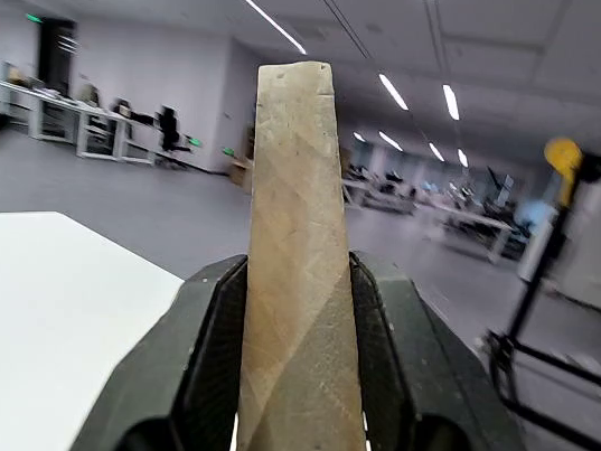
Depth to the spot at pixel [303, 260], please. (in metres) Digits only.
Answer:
0.09
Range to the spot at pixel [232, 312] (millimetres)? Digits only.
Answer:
75
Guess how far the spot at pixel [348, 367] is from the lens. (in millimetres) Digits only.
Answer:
76
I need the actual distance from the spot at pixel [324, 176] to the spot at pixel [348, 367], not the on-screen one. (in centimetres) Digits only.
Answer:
5
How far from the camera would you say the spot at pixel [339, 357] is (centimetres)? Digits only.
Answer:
8
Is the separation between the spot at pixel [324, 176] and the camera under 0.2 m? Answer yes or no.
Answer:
Yes
